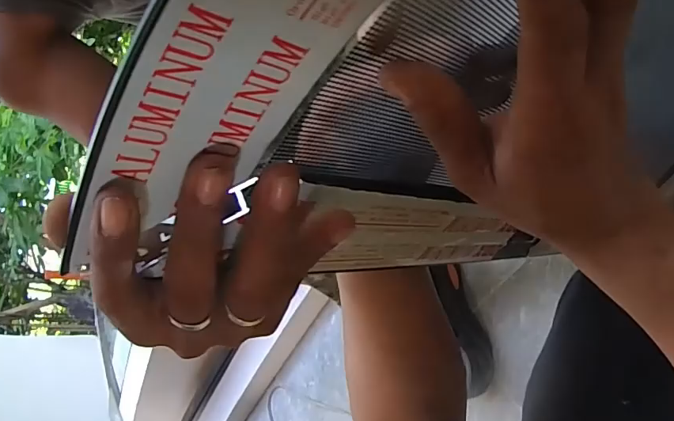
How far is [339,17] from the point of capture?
13.7cm

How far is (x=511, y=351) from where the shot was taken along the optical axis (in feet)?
2.417

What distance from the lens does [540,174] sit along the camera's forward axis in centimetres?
16.1

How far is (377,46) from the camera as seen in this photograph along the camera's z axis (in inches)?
6.44

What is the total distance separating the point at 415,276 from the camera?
13.35 inches

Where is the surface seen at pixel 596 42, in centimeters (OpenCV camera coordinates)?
(8.2, -5.6, 13.6)

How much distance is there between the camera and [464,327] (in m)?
0.753

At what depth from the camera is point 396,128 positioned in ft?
0.608

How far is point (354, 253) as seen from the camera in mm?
262

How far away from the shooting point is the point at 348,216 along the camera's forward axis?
19.0cm
